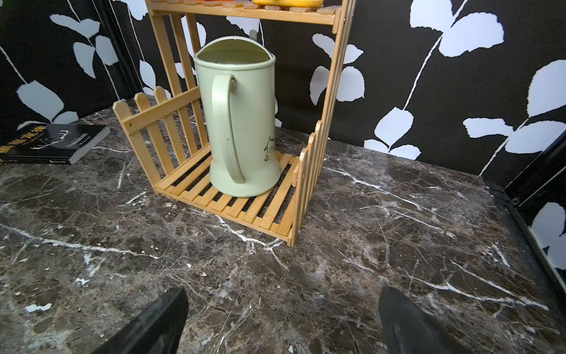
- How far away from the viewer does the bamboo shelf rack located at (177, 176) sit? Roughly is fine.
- 0.41 meters.
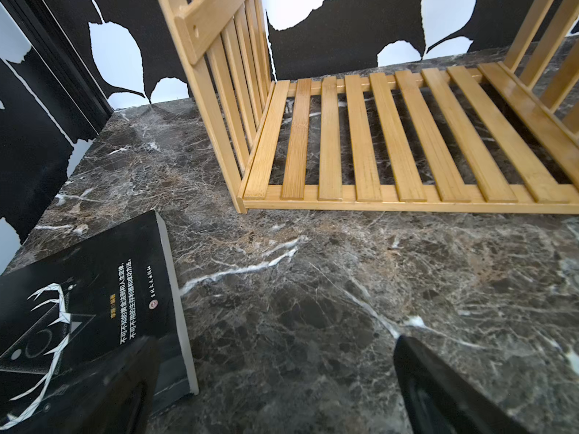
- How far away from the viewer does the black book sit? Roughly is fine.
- 0.17 meters.
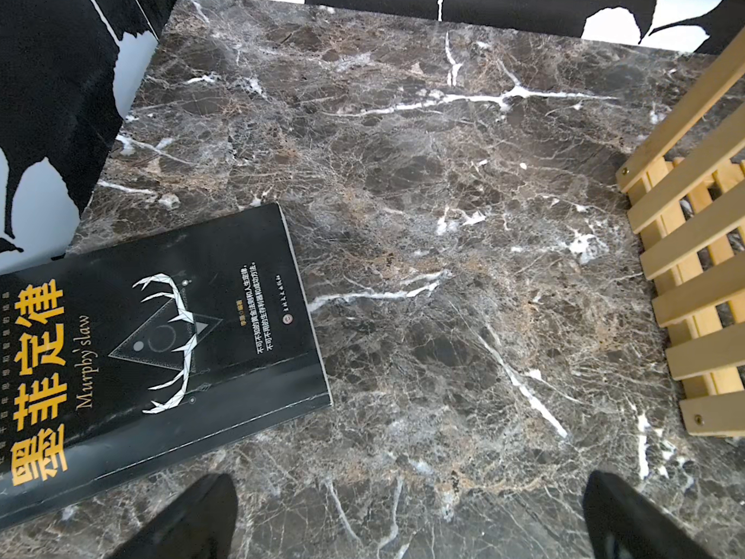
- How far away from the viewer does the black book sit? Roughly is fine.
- 0.23 meters.
